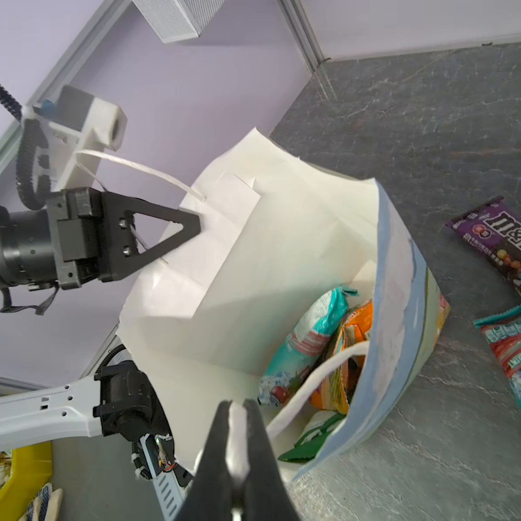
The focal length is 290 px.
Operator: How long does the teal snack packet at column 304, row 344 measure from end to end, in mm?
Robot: 136 millimetres.
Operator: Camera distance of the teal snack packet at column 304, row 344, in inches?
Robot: It's about 11.9 inches away.
